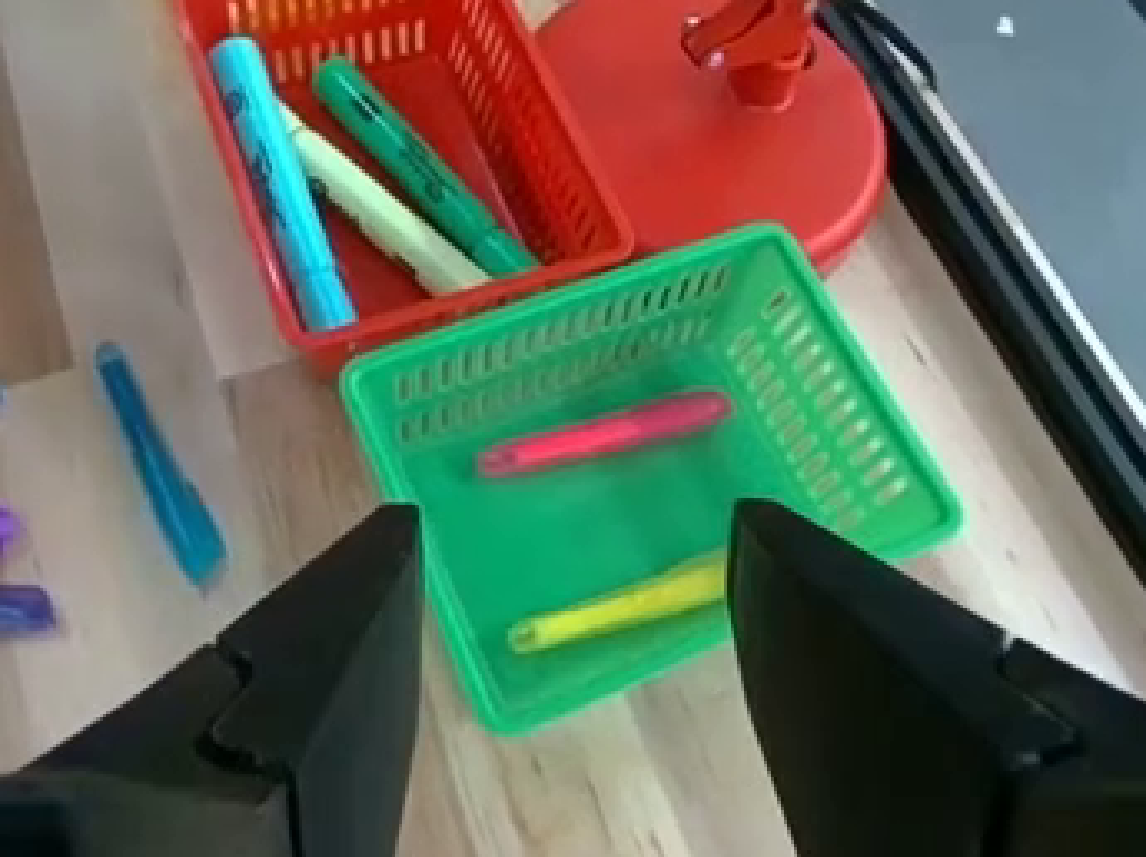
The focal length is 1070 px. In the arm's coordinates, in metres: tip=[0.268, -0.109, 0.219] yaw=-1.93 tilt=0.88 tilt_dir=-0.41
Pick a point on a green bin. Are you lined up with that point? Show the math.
Green bin: at (712, 313)
Going straight down, the gripper lands at: (466, 814)
Error right in the picture ≈ 0.081 m
Error up in the picture ≈ 0.157 m
Picture right, in the arm's axes = (cos(yaw), sin(yaw)) = (cos(-1.93), sin(-1.93)) = (-0.352, -0.936)
Picture up, in the arm's axes = (-sin(yaw), cos(yaw)) = (0.936, -0.352)
Move = error right · picture right + error up · picture up = 0.081 · (-0.352, -0.936) + 0.157 · (0.936, -0.352) = (0.118, -0.131) m
Target = tip + move = (0.268, -0.109) + (0.118, -0.131) = (0.386, -0.240) m
Length of the move = √(0.118² + (-0.131)²) = 0.176 m
Lined up (within 0.02 m)? 0.176 ≥ 0.02, so no
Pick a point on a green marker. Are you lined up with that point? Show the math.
Green marker: at (350, 94)
Going straight down, the gripper lands at: (466, 814)
Error right in the picture ≈ -0.049 m
Error up in the picture ≈ 0.244 m
Picture right, in the arm's axes = (cos(yaw), sin(yaw)) = (cos(-1.93), sin(-1.93)) = (-0.352, -0.936)
Picture up, in the arm's axes = (-sin(yaw), cos(yaw)) = (0.936, -0.352)
Move = error right · picture right + error up · picture up = -0.049 · (-0.352, -0.936) + 0.244 · (0.936, -0.352) = (0.246, -0.040) m
Target = tip + move = (0.268, -0.109) + (0.246, -0.040) = (0.514, -0.149) m
Length of the move = √(0.246² + (-0.040)²) = 0.249 m
Lined up (within 0.02 m)? 0.249 ≥ 0.02, so no
